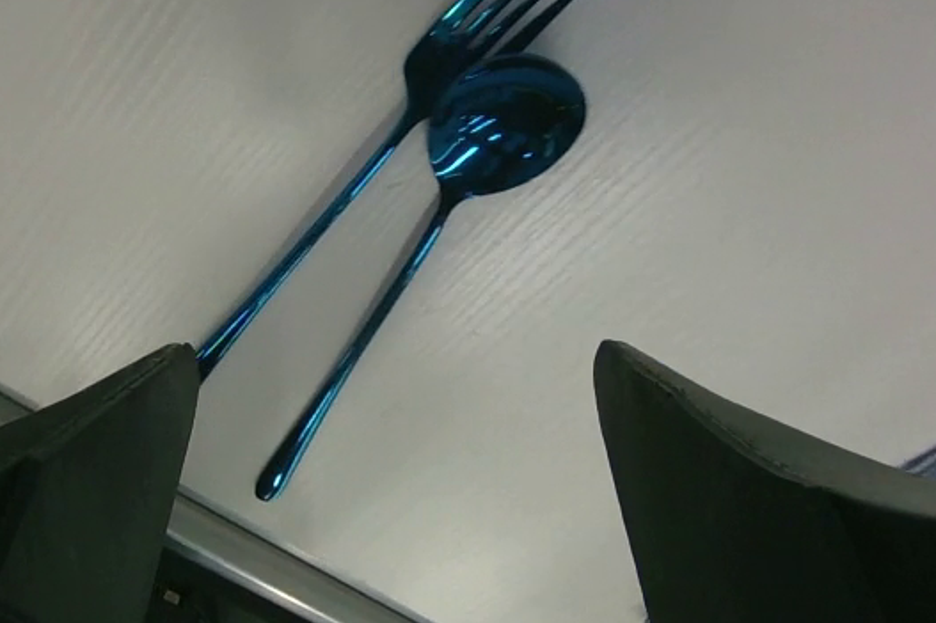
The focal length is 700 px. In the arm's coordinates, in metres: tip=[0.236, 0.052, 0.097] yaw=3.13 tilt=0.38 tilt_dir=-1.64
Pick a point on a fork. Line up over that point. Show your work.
Fork: pixel (460, 39)
Spot straight below the gripper: (390, 210)
Gap right in the image ≈ 0.020 m
Gap up in the image ≈ 0.054 m
Image right, in the arm's axes = (cos(yaw), sin(yaw)) = (cos(3.13), sin(3.13)) = (-1.000, 0.012)
Image up, in the arm's axes = (-sin(yaw), cos(yaw)) = (-0.012, -1.000)
Move = gap right · image right + gap up · image up = 0.020 · (-1.000, 0.012) + 0.054 · (-0.012, -1.000) = (-0.021, -0.054) m
New position = tip + move = (0.236, 0.052) + (-0.021, -0.054) = (0.215, -0.002) m
Length of the move = √((-0.021)² + (-0.054)²) = 0.058 m
Lined up to begin with (within 0.02 m)? 0.058 ≥ 0.02, so no
